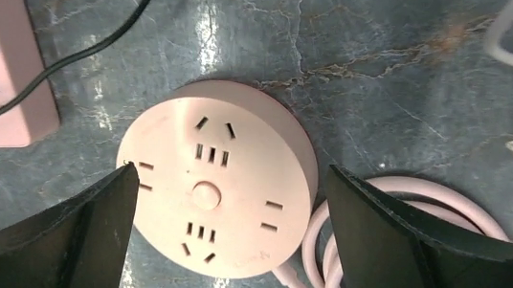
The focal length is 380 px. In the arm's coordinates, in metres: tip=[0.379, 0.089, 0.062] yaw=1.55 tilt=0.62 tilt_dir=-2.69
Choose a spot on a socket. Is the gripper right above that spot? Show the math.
Socket: pixel (226, 162)
Going straight down, the gripper lands at: (245, 155)
Gap right in the picture ≈ -0.010 m
Gap up in the picture ≈ -0.005 m
Picture right, in the arm's axes = (cos(yaw), sin(yaw)) = (cos(1.55), sin(1.55)) = (0.021, 1.000)
Picture up, in the arm's axes = (-sin(yaw), cos(yaw)) = (-1.000, 0.021)
Move = gap right × picture right + gap up × picture up = -0.010 × (0.021, 1.000) + (-0.005) × (-1.000, 0.021) = (0.005, -0.010) m
Goal = tip + move = (0.379, 0.089) + (0.005, -0.010) = (0.384, 0.079) m
Length of the move = √(0.005² + (-0.010)²) = 0.011 m
Lined up (within 0.02 m)? 0.011 < 0.02, so yes
